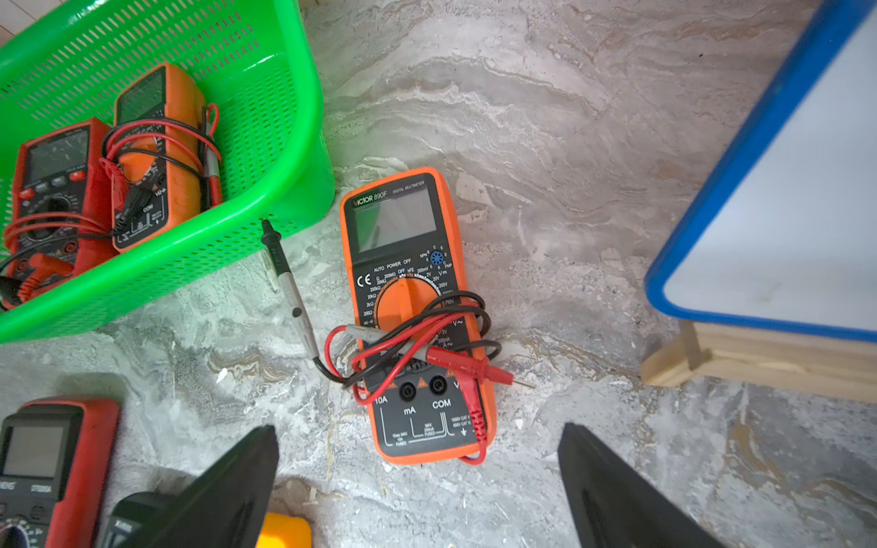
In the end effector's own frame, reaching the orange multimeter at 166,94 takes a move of 23 cm left, 10 cm up and 25 cm forward.
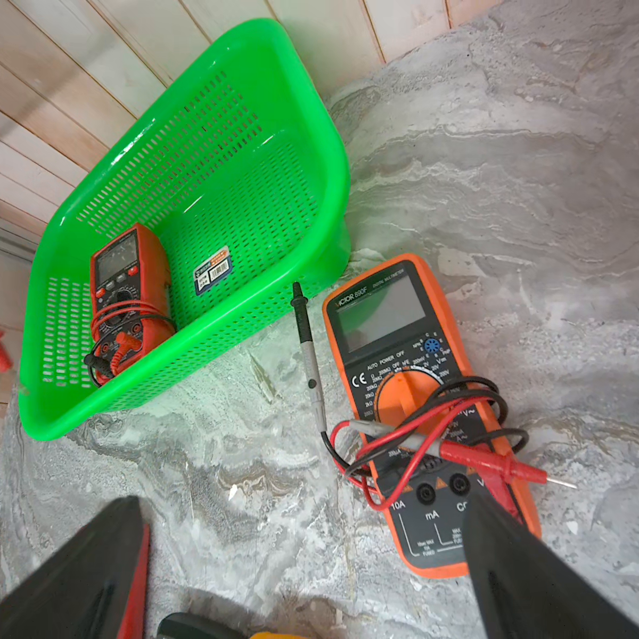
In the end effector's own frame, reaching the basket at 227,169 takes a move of 9 cm left, 4 cm up and 38 cm forward.
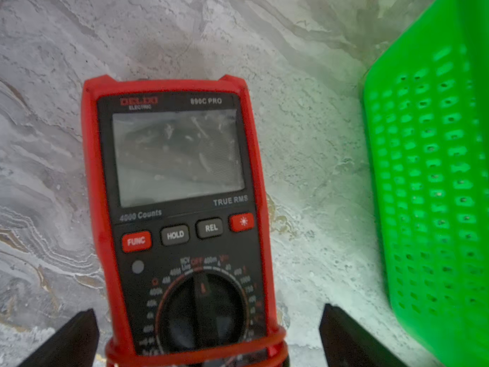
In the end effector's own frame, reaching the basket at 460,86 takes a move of 11 cm right, 8 cm up and 5 cm forward.
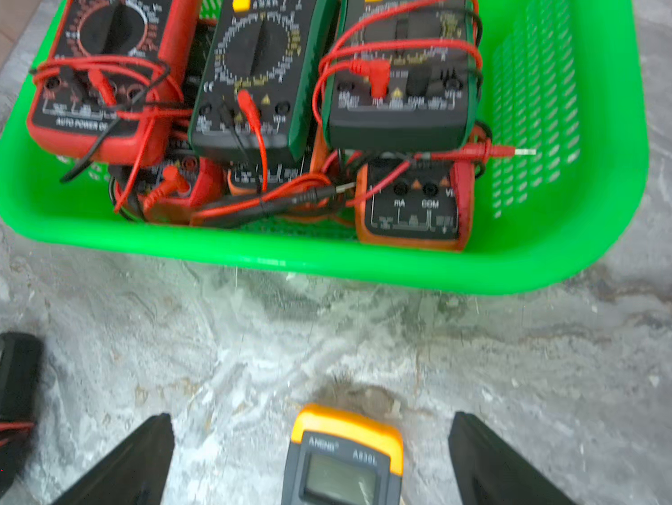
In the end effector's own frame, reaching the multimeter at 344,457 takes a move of 2 cm right, 9 cm down and 5 cm forward.
